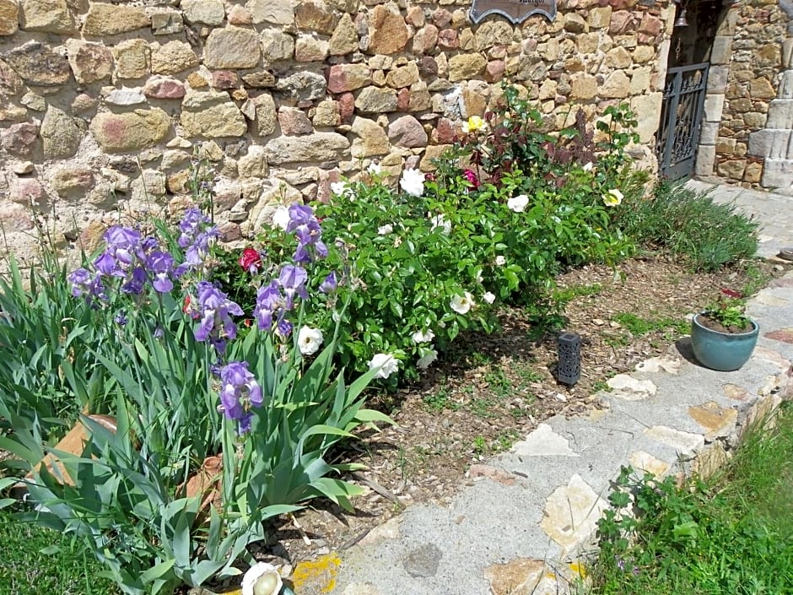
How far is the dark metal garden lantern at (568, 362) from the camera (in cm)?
309.6
